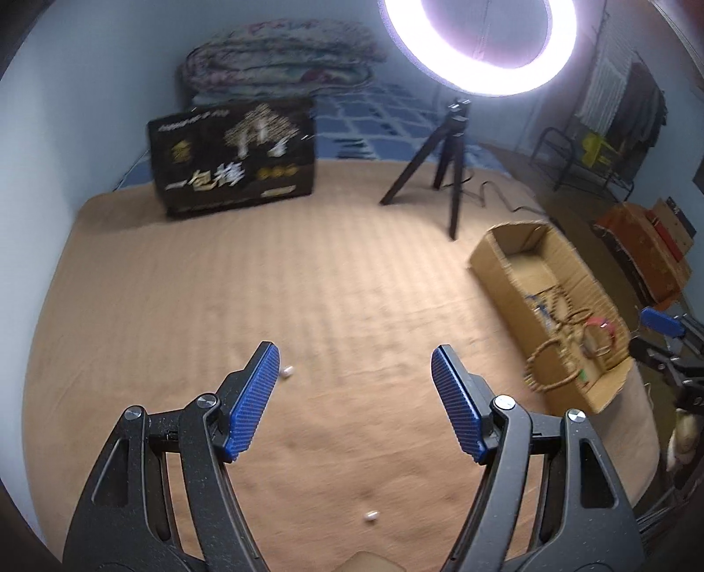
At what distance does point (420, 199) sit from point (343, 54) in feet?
2.457

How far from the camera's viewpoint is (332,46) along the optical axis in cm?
69.7

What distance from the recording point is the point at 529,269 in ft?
1.153

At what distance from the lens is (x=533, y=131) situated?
1569 mm

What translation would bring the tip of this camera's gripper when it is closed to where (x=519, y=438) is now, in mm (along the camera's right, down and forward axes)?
(46, 10, -76)

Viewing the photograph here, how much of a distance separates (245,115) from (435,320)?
343 mm

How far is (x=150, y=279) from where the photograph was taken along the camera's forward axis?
0.267 m

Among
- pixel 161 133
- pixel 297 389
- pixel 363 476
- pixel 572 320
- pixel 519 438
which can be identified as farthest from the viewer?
pixel 572 320

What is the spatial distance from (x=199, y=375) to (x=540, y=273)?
1.535ft

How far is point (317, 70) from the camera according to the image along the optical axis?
772 millimetres

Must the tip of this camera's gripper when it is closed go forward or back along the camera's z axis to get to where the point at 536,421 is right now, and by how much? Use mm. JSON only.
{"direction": "back", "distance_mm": 67}

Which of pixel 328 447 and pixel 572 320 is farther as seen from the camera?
pixel 572 320

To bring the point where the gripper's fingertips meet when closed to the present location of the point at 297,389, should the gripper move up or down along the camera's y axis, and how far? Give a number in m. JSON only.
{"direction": "down", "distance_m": 0.065}

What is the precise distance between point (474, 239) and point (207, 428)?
414 mm

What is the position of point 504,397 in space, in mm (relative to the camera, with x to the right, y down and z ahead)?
(50, 40, 74)

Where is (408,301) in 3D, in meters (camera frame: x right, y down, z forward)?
(0.063, 0.027, 0.300)

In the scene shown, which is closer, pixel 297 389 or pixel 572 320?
pixel 297 389

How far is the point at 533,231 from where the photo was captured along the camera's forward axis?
13.53 inches

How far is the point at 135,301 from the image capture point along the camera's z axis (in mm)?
244

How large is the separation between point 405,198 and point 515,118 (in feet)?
6.150

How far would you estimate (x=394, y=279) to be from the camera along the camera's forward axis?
12.47 inches

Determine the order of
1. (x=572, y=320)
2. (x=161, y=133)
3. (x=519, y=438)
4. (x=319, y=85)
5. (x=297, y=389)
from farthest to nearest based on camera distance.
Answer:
(x=319, y=85) > (x=572, y=320) > (x=161, y=133) > (x=297, y=389) > (x=519, y=438)

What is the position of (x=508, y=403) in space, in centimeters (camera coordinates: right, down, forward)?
(5.0, 4.1, 7.0)

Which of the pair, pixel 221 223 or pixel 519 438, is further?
pixel 221 223

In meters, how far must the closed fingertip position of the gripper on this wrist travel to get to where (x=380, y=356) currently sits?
0.133

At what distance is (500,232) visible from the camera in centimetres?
31.8

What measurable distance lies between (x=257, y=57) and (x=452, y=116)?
0.811m
